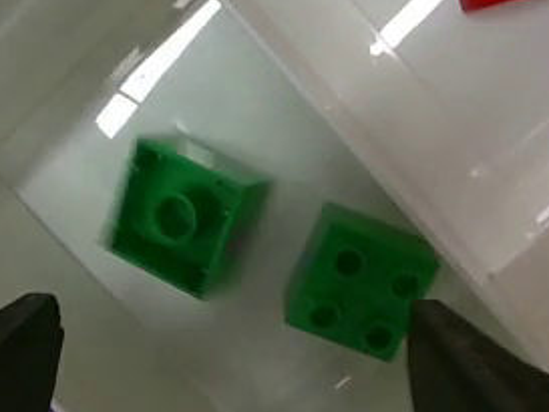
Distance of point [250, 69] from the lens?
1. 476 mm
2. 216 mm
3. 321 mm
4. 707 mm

2.

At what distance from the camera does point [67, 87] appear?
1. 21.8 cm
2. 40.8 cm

1.

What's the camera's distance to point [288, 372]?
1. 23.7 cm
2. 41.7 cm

1.

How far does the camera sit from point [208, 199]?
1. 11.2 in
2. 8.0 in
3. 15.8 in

2.

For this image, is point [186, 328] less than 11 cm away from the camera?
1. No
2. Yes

1.

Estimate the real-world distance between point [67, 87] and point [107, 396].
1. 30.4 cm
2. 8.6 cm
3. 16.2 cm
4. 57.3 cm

2.

